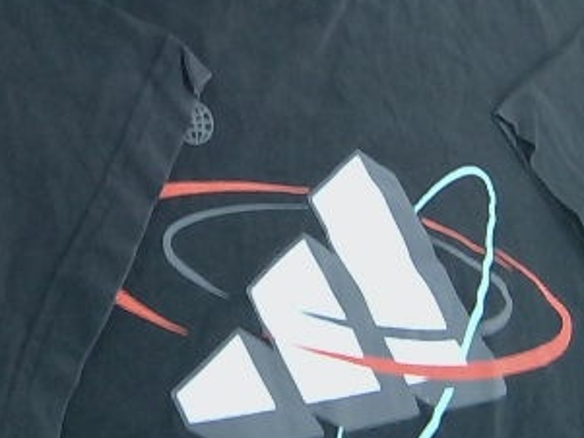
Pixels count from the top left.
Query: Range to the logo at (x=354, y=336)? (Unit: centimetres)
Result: 38.6 centimetres
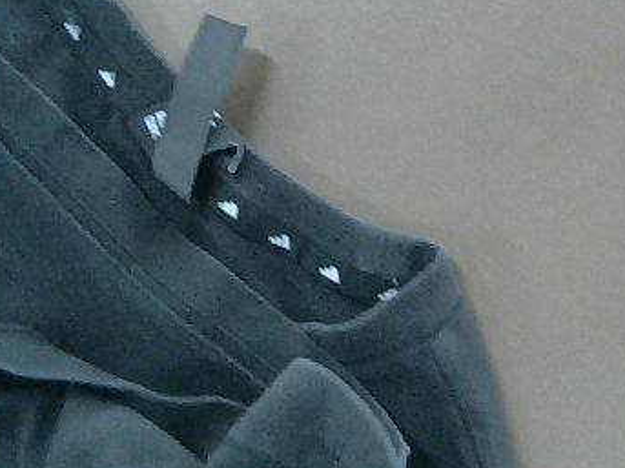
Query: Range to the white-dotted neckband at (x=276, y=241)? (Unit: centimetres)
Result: 26.1 centimetres
